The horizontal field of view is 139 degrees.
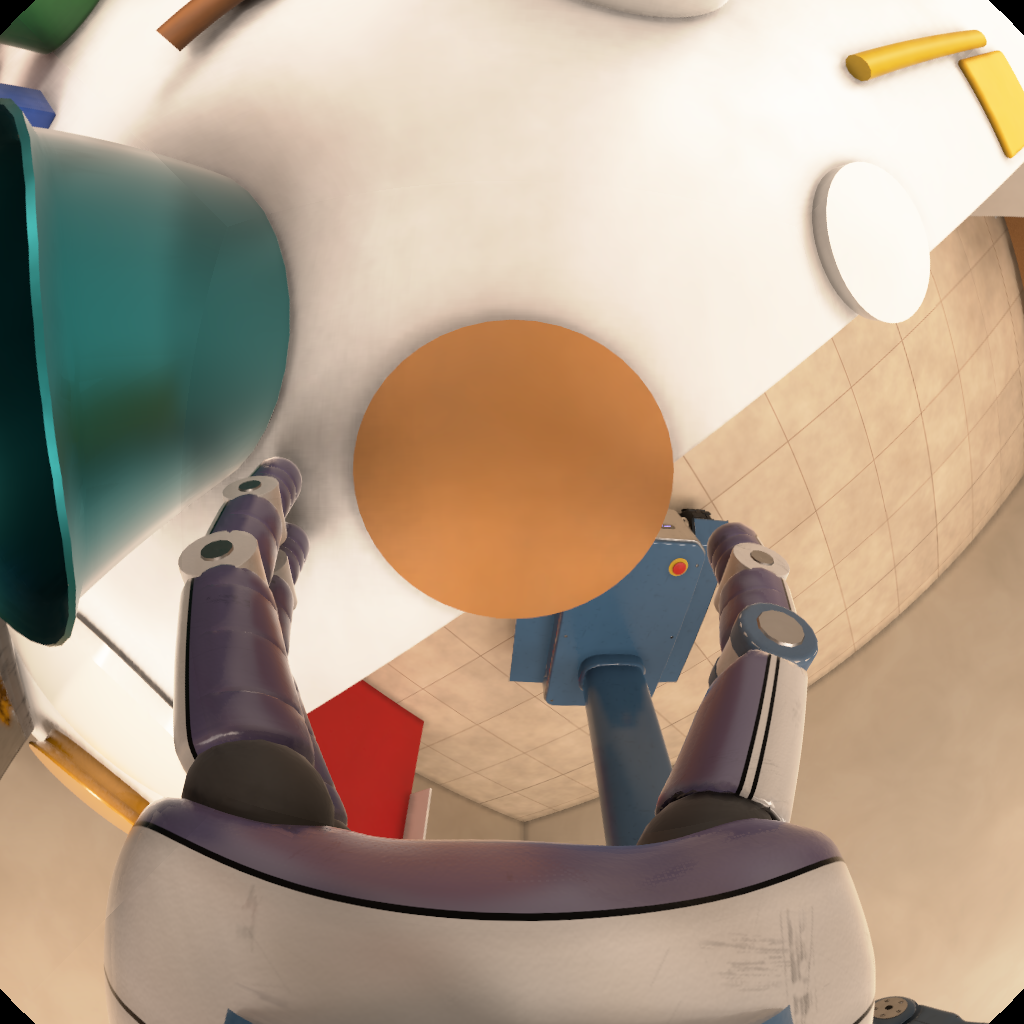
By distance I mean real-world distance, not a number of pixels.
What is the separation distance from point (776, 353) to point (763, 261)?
0.031m

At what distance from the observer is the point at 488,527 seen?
0.434 feet

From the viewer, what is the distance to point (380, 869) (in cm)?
2.5

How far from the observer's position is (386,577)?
5.94 inches

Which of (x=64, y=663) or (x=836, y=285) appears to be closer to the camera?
(x=836, y=285)

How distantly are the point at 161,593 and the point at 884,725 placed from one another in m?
2.170

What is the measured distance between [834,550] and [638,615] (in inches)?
35.29

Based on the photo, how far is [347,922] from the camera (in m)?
0.018

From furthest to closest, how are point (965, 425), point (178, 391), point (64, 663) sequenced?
point (965, 425) > point (64, 663) > point (178, 391)

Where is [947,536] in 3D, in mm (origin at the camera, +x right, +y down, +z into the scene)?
(1996, 112, 1189)

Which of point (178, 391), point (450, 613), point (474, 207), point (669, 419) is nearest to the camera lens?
point (178, 391)

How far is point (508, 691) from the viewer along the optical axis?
4.827ft

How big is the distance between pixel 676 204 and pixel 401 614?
172 mm

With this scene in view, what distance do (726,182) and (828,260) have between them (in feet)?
0.139

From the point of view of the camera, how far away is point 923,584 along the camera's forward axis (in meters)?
1.304

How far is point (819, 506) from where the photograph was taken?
3.704ft

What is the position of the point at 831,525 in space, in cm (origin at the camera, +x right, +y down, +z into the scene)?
(109.8, 4.6, 116.1)

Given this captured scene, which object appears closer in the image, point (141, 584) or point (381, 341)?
point (381, 341)

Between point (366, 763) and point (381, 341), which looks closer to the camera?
point (381, 341)

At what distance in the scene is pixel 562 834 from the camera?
1840mm

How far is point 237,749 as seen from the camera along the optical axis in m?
0.035

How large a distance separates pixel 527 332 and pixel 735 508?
1223 millimetres

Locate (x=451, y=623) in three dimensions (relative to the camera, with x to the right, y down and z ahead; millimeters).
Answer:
(-195, 360, 1321)
